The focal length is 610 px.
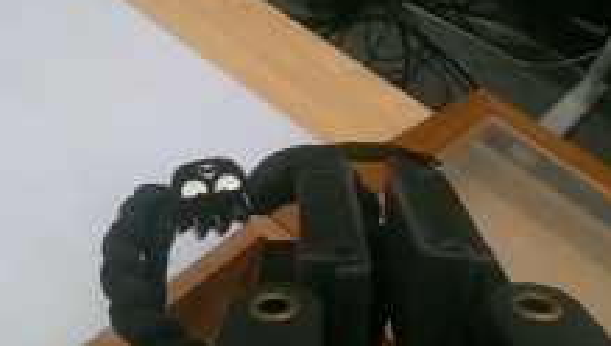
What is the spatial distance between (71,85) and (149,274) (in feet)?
0.785

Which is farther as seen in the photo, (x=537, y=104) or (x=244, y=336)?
(x=537, y=104)

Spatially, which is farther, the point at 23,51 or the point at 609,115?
the point at 609,115

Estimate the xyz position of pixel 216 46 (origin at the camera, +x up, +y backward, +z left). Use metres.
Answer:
(0.079, -0.378, 0.056)

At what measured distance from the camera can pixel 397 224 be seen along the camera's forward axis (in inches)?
3.32

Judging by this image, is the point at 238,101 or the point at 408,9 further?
the point at 408,9

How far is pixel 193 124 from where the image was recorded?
302mm

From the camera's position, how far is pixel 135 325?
3.27 inches

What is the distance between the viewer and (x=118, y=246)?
0.091 m

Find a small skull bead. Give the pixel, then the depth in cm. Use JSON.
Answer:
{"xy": [207, 196], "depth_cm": 9.3}

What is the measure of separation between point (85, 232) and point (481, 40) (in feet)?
5.651

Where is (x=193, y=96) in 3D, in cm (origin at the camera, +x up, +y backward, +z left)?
(4.0, -31.6, 5.8)

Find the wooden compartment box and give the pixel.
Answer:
(244, 266)

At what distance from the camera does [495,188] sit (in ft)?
0.938

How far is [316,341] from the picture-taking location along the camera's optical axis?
0.204ft

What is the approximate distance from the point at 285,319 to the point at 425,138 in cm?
22.8

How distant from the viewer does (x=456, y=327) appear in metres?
0.073

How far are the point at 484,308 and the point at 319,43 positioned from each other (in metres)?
0.353

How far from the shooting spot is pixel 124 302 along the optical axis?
0.282 feet
